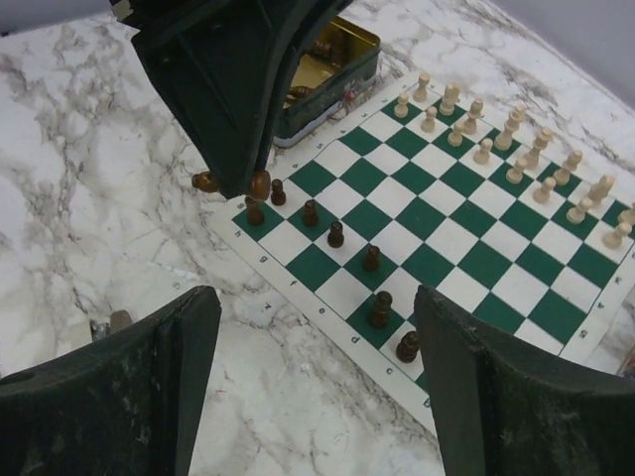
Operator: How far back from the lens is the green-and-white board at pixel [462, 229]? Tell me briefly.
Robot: The green-and-white board at pixel [462, 229] sits 41.2 cm from the camera.
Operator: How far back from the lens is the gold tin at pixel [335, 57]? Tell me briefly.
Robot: The gold tin at pixel [335, 57] sits 54.6 cm from the camera.
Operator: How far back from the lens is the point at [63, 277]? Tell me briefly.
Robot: The point at [63, 277] sits 38.7 cm from the camera.
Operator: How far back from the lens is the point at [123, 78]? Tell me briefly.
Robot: The point at [123, 78] sits 53.5 cm from the camera.
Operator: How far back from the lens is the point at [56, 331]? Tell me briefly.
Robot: The point at [56, 331] sits 36.0 cm from the camera.
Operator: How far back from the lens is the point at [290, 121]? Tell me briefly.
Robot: The point at [290, 121] sits 44.4 cm from the camera.
